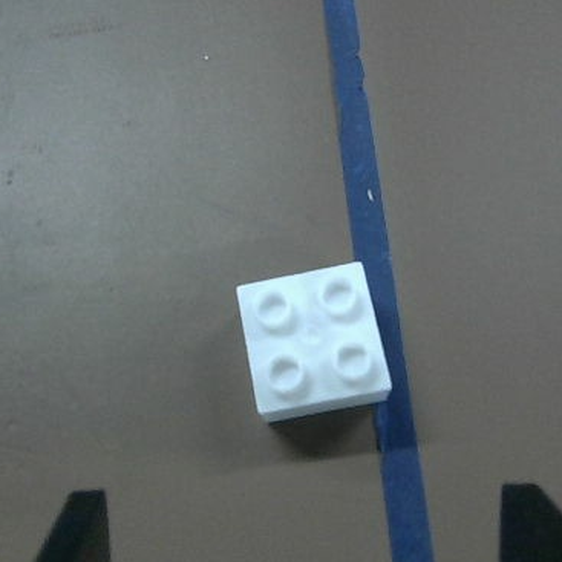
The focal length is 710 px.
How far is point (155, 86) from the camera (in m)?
0.219
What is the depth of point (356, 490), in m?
0.177
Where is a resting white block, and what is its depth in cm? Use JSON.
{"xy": [308, 323], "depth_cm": 17.0}
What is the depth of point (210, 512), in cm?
17.8
